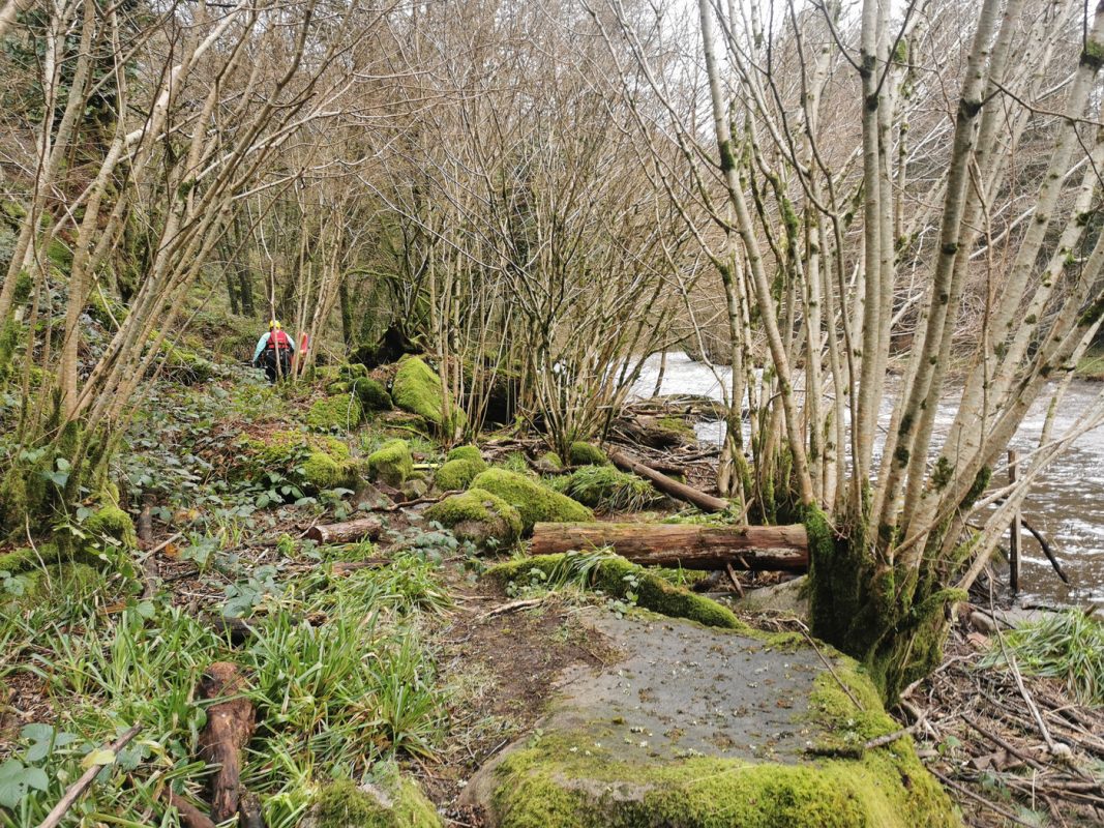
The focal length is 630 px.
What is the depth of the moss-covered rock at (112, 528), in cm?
324.0
